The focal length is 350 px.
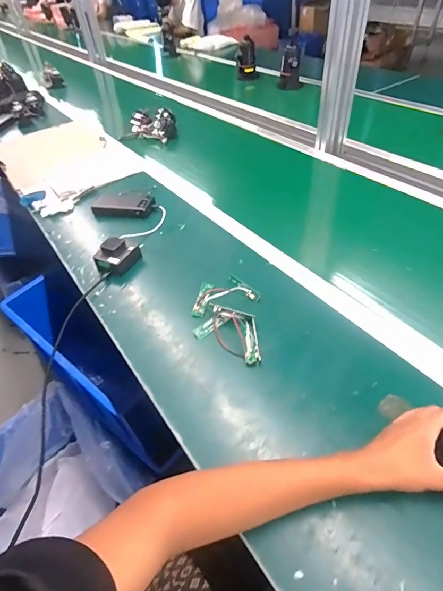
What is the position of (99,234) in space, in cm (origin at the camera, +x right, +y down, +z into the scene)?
(-30.5, -15.2, 87.3)

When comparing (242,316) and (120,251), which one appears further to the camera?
(120,251)

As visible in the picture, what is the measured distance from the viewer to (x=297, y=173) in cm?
167.9

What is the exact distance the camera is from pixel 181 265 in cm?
76.1

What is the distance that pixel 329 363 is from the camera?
55.7cm

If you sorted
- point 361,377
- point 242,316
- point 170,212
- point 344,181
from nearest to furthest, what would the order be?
point 361,377 < point 242,316 < point 170,212 < point 344,181

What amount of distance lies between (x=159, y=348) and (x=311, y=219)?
1.031m

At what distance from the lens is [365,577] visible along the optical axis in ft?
1.206

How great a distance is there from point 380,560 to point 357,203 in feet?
3.887

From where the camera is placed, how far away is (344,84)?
985 mm

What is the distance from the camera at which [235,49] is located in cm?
223.0

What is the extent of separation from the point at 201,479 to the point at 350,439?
8.47 inches

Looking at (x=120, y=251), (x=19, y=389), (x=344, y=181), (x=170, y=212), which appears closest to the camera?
(x=120, y=251)

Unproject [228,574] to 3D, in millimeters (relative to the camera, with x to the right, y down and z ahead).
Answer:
(12, 448, 563)

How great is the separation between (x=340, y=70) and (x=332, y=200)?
477mm

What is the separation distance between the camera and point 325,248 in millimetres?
1455

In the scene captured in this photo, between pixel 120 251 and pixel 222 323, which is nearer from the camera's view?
pixel 222 323

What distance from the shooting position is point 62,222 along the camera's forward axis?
92.4cm

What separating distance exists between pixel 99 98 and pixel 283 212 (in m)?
1.659

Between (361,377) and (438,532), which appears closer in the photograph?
(438,532)

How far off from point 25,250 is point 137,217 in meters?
0.724

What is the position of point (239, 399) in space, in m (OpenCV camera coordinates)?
(0.028, 0.157, 0.528)

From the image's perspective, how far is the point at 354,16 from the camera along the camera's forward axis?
34.64 inches
